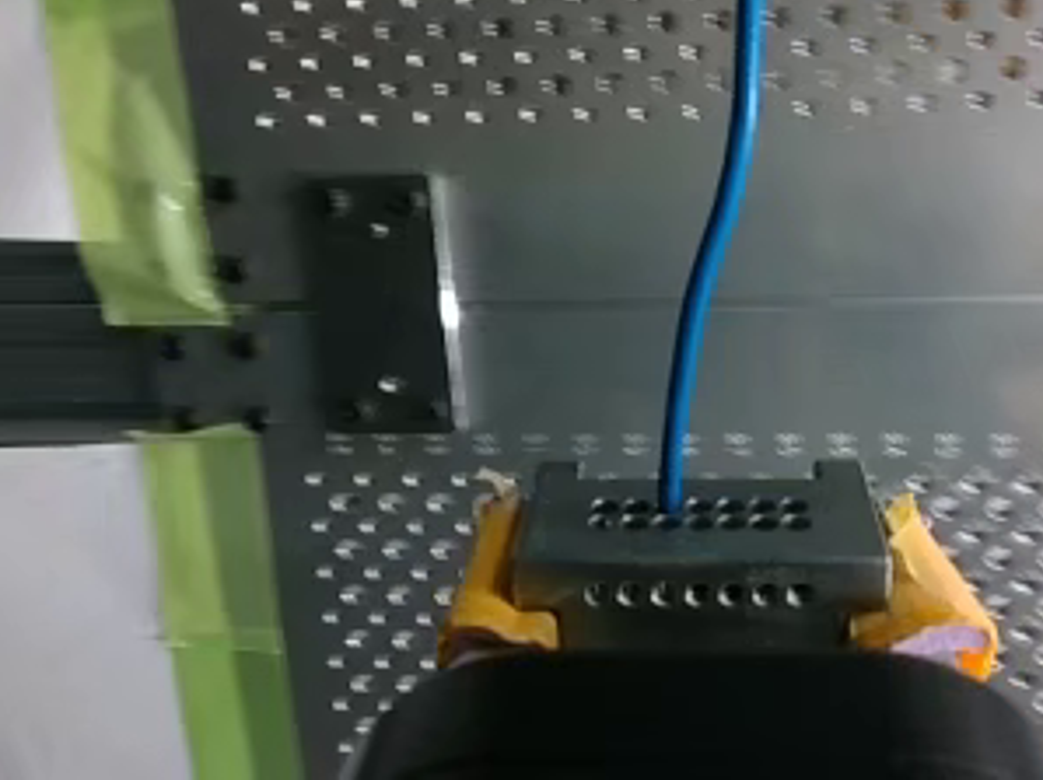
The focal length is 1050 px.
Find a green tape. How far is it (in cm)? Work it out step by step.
Location: (208, 508)
Opposite edges: (166, 615), (274, 601)
Apparent size = √((274 − 166)² + (615 − 601)²) = 109 px
Actual size ≈ 4.8 cm
Distance from the camera = focal length × actual size ÷ apparent size = 1050 × 4.8 ÷ 109 = 46.2 cm
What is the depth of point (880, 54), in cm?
36.8
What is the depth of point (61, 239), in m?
0.406
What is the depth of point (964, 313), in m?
0.387
